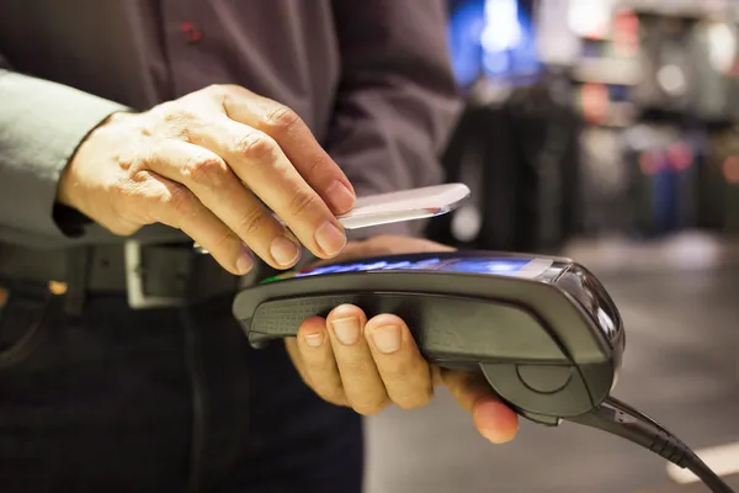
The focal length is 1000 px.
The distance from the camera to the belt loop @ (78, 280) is 63.5 centimeters.
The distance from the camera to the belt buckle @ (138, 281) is 64.1 centimeters.
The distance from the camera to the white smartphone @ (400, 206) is 50.0 centimeters.
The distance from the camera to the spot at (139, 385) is 67.1 centimeters.
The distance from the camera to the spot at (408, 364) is 51.1 centimeters.
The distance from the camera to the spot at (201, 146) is 48.5 centimeters.
